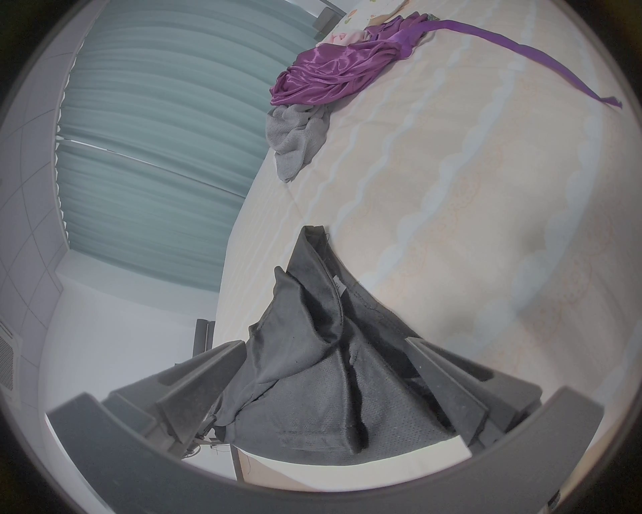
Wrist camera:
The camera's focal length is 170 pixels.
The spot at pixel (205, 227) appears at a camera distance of 167.9 cm.
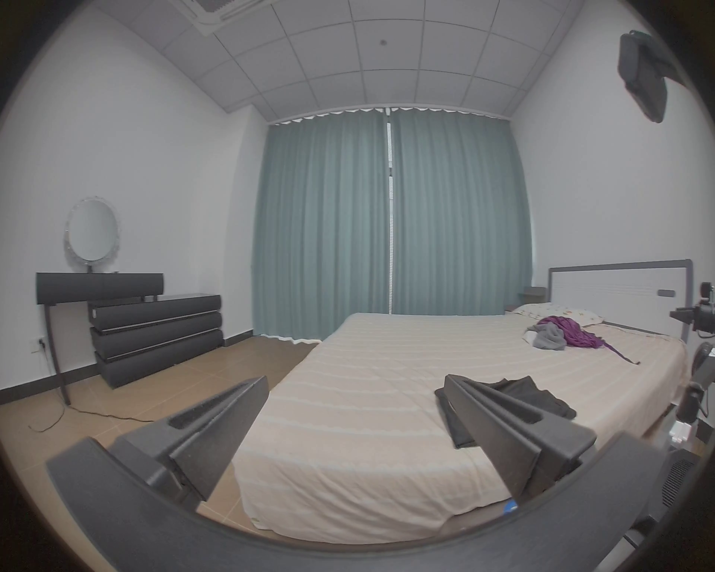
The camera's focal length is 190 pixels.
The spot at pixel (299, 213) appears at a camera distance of 210.6 cm.
